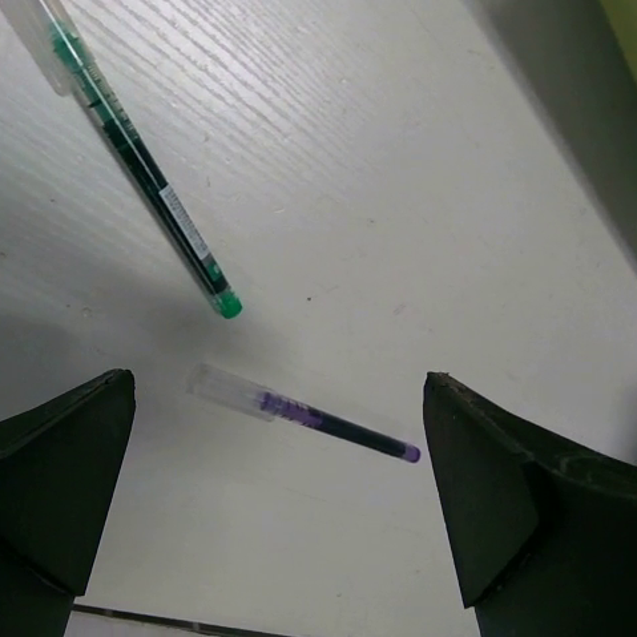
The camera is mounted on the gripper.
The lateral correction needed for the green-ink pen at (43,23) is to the left.
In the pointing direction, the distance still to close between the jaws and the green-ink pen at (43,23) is 8.8 centimeters.
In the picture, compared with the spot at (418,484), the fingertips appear higher.
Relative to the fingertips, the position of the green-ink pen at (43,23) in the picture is higher.
